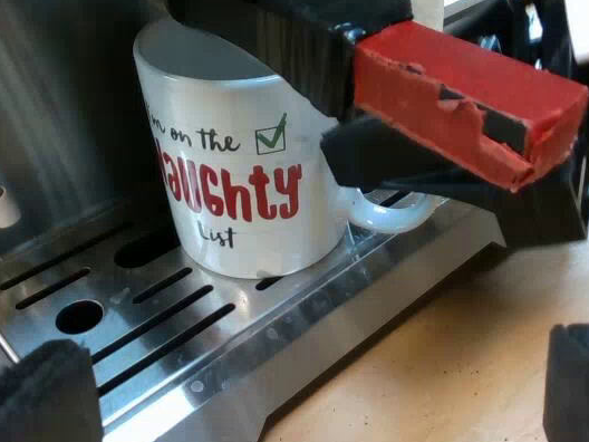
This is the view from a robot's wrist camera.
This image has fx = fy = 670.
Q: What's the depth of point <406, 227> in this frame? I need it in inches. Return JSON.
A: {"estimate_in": 11.5}
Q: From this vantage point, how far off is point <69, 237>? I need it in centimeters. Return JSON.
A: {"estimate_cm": 31.9}
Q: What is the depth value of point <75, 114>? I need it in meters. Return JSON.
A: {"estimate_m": 0.305}
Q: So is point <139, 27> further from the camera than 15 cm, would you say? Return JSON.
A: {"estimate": true}
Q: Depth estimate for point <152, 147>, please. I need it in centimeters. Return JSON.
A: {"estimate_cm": 34.1}
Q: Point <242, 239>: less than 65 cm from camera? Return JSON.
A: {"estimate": true}
